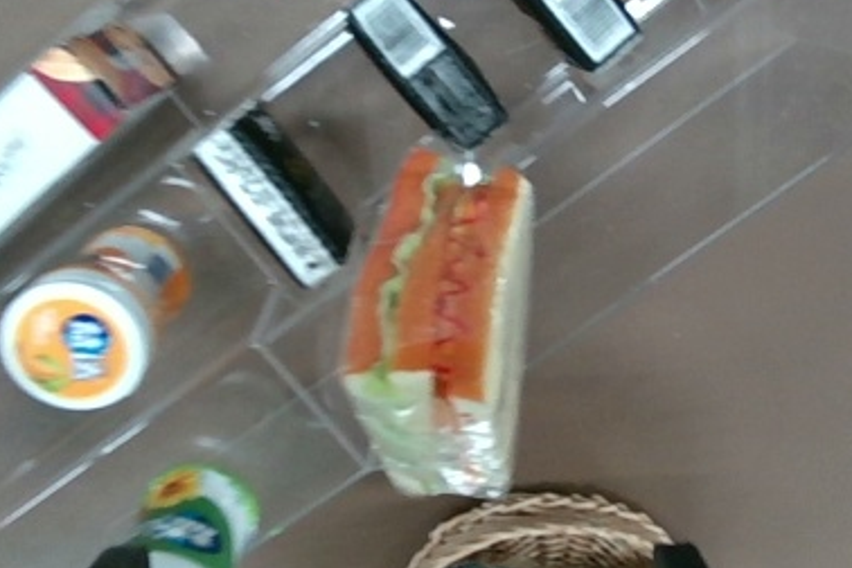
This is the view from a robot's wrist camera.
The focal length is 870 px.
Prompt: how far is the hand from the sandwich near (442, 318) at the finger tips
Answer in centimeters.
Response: 11.8 centimeters

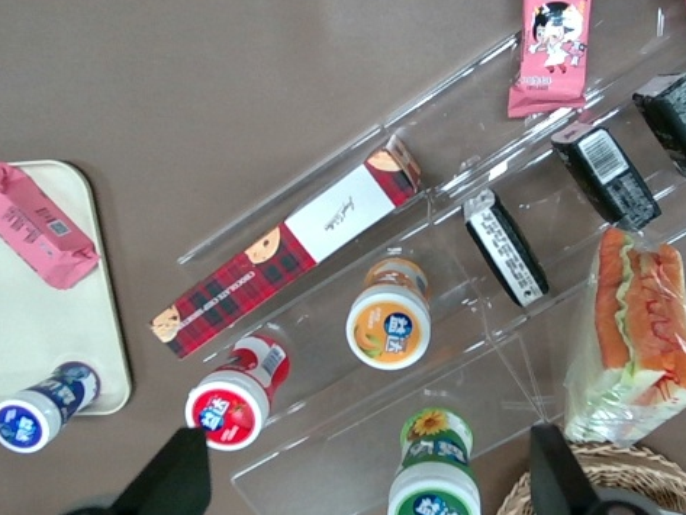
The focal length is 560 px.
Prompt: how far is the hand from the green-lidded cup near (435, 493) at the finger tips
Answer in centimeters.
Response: 19.3 centimeters

